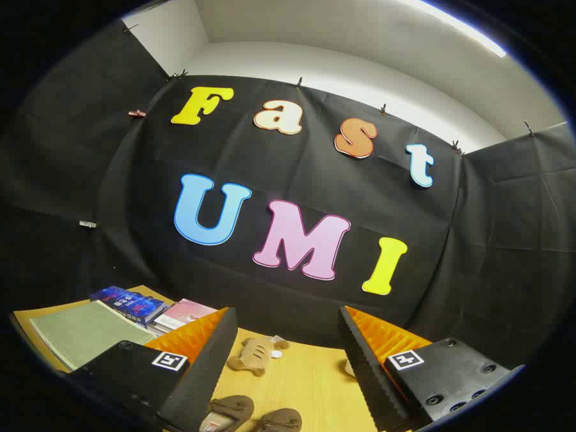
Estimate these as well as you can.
Need the farther of the pink booklet at x=184, y=314 and the small tan plush toy at x=255, y=356 from the camera. pink booklet
Checking: how far is the point at x=457, y=137 from the small tan plush toy at x=255, y=356? (Unit: centimetres) Leave out the unit. 182.4
distance camera the point at x=228, y=253
(Unit: centimetres) Leave out the unit. 84.8
dist the point at x=298, y=312 to the pink booklet at x=184, y=314? (Unit: centimetres) Leave out the unit. 47.5
Find the distance between the point at x=317, y=230 and the point at x=228, y=253. (Unit: centimetres) Leave out the unit. 39.1
Which is closer to where the photo was taken from, the point at x=317, y=230 or the point at x=246, y=342? point at x=246, y=342
Distance of the point at x=457, y=137 from the lens? (Unit: centimetres) Leave out the unit. 103.5
What is the distance between the camera and the point at x=298, y=312? (Unit: centimetres) Leave out the unit. 81.4
